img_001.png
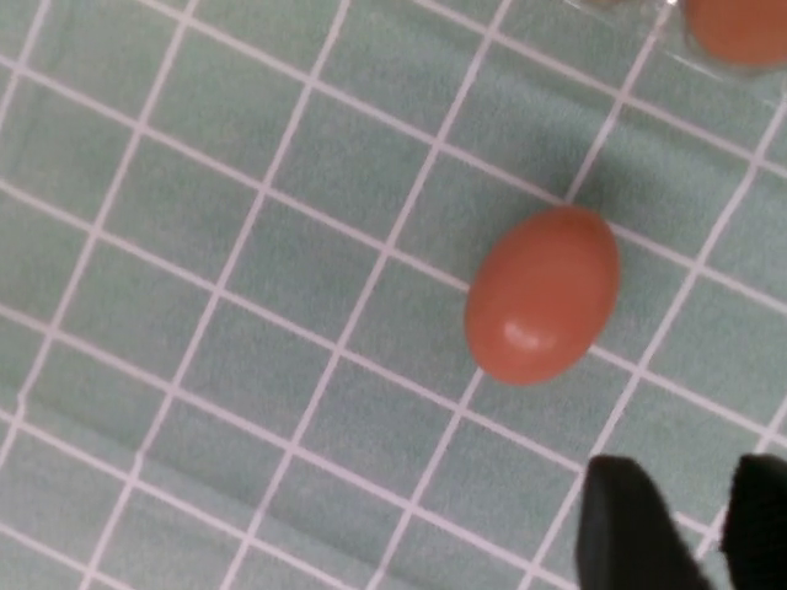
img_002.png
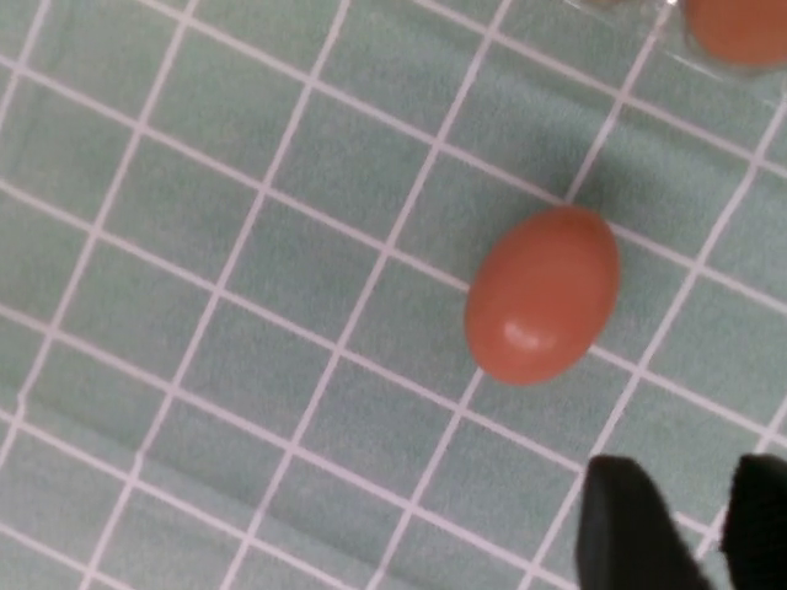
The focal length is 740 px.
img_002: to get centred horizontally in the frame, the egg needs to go left.
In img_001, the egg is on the right.
